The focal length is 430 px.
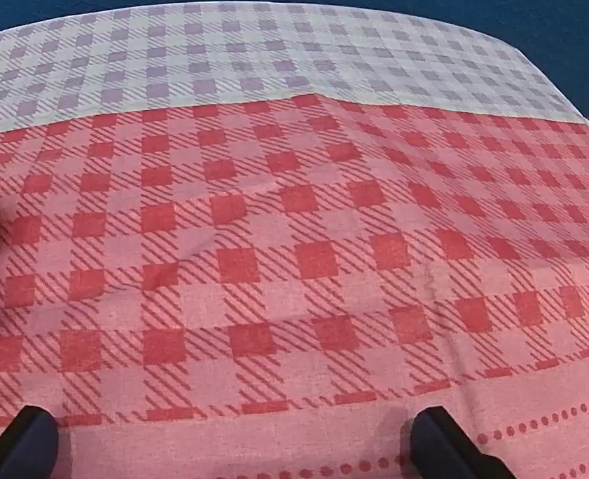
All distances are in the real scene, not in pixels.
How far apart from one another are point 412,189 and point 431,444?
109 millimetres

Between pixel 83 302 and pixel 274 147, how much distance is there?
10.5 cm

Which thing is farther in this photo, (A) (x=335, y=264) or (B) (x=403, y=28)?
(B) (x=403, y=28)

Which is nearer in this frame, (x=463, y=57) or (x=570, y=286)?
(x=570, y=286)

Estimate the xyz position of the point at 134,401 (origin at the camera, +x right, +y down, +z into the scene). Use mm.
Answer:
(-43, 44, 105)

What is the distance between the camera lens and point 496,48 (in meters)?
0.351

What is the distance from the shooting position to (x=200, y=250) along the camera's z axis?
144mm

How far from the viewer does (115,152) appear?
0.177 m

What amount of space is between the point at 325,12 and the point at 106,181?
10.09 inches

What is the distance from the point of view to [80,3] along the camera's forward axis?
314 mm

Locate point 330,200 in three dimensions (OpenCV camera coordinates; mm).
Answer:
(14, -15, 164)

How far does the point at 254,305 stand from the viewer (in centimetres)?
13.1

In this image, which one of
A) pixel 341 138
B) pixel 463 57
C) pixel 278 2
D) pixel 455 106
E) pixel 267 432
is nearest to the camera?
pixel 267 432

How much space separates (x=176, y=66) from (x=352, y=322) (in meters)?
0.190

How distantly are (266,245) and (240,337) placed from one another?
0.036m

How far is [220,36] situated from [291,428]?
0.848 ft

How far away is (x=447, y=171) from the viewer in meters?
0.200

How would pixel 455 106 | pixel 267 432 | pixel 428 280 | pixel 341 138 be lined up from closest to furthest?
pixel 267 432, pixel 428 280, pixel 341 138, pixel 455 106

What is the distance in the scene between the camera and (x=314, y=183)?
6.72 inches

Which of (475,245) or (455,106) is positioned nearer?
(475,245)

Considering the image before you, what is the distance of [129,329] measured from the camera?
0.391 feet

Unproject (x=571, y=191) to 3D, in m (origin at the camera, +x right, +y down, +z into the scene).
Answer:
(0.165, -0.031, 0.215)

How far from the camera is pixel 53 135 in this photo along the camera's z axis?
0.184 m
